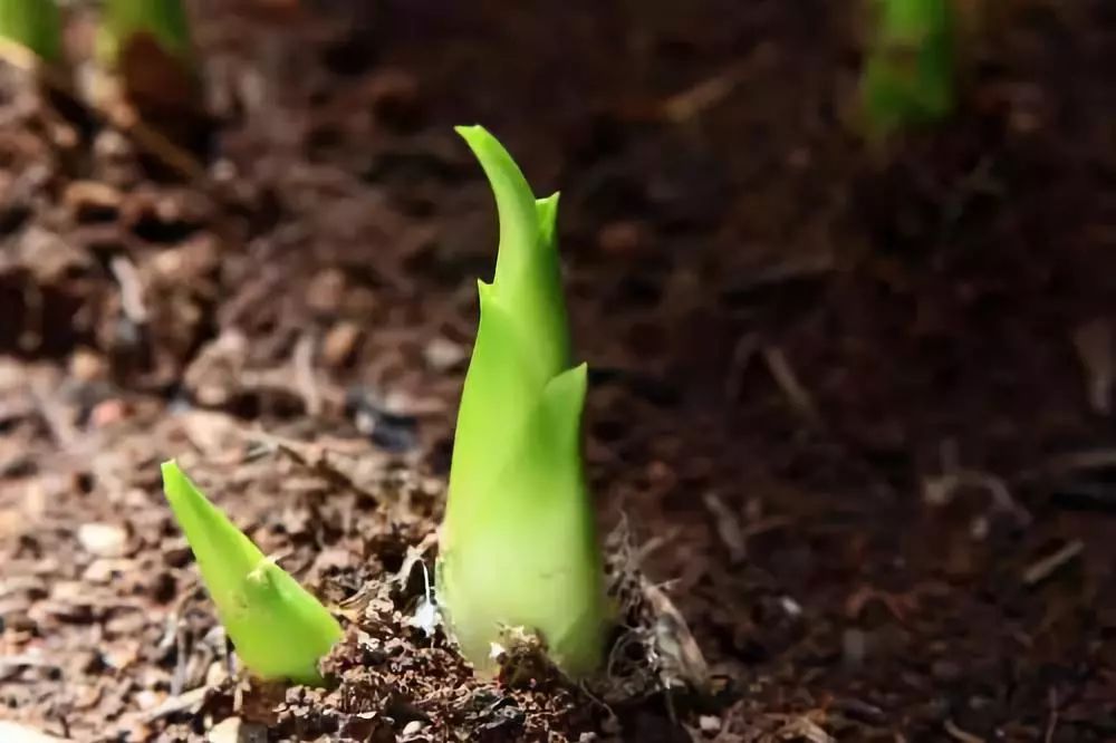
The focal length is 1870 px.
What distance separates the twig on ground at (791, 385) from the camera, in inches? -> About 13.8 in.
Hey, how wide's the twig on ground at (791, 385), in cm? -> About 0.3 cm.
